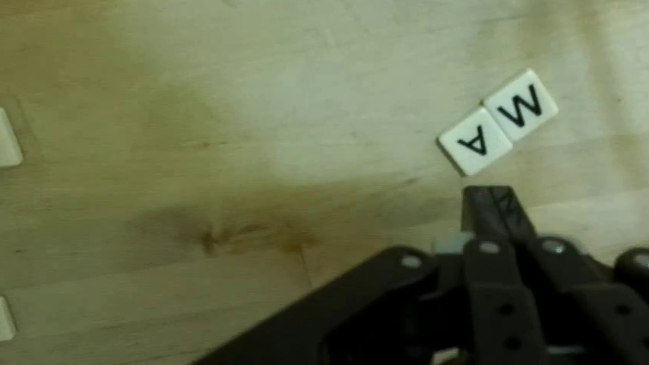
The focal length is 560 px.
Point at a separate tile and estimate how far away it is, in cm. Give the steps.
Pixel: (520, 106)
Opposite edges: (497, 123), (545, 89)
Size in the image = √((545 − 497)² + (123 − 89)²) = 59 px
Physical size ≈ 1.9 cm
Depth = focal length × physical size / size in the image = 560 × 1.9 / 59 = 18.0 cm
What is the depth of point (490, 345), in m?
0.088
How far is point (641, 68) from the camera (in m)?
0.185
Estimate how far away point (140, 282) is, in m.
0.207
